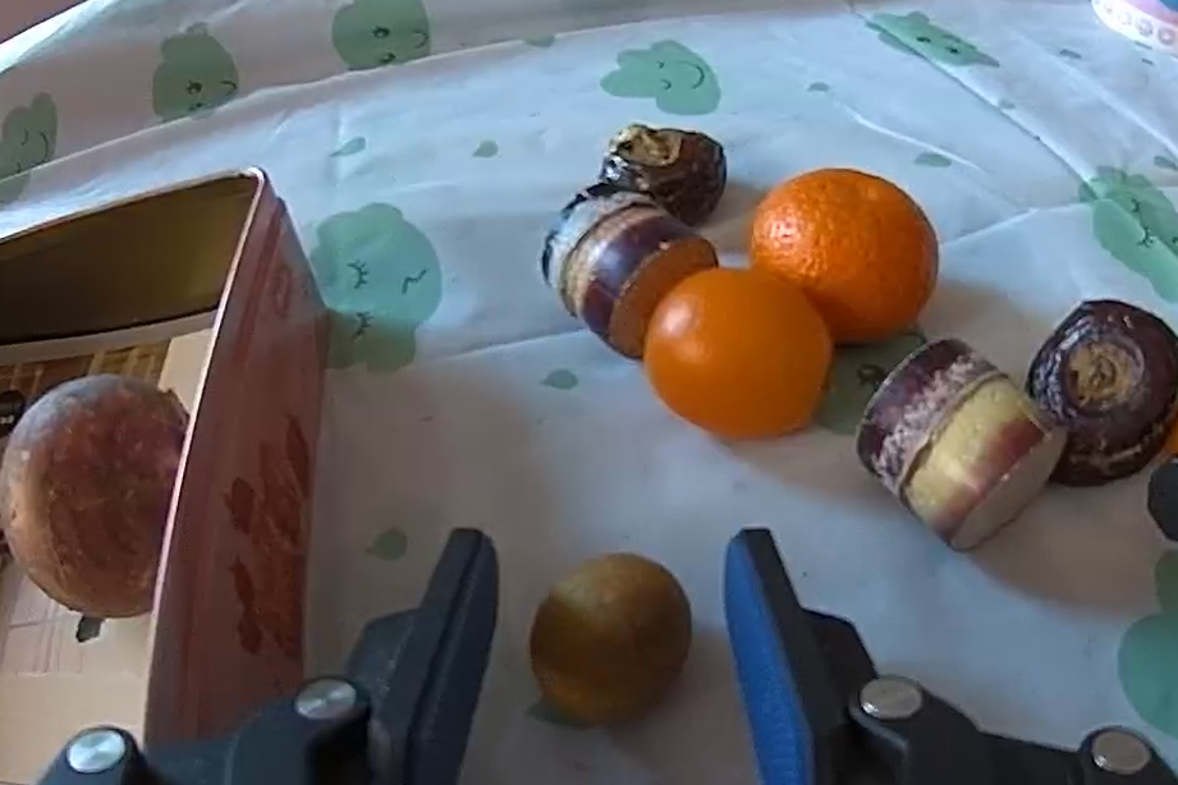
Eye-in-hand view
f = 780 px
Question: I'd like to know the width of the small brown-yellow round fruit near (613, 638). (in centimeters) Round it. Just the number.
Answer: 3

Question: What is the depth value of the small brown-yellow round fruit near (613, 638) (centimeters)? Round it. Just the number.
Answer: 12

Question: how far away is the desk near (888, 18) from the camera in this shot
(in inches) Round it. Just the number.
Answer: 13

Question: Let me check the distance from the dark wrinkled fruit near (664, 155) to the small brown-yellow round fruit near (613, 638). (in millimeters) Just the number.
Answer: 143

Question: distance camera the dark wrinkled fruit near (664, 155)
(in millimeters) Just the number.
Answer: 216

